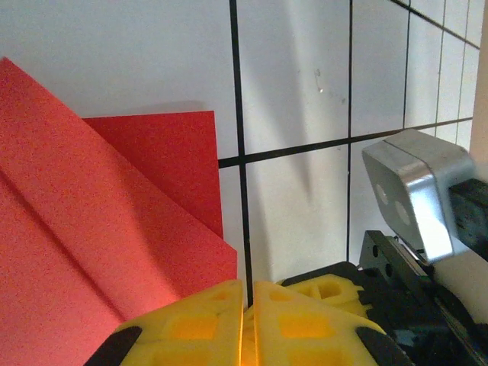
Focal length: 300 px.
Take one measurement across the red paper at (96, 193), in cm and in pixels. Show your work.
True size: about 3.0 cm
Edge pixels: (59, 238), (125, 159)
Size in the image = sqrt((125 - 59)^2 + (238 - 159)^2) = 103 px
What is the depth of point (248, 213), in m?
0.144
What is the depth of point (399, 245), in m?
0.163
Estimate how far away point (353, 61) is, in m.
0.195
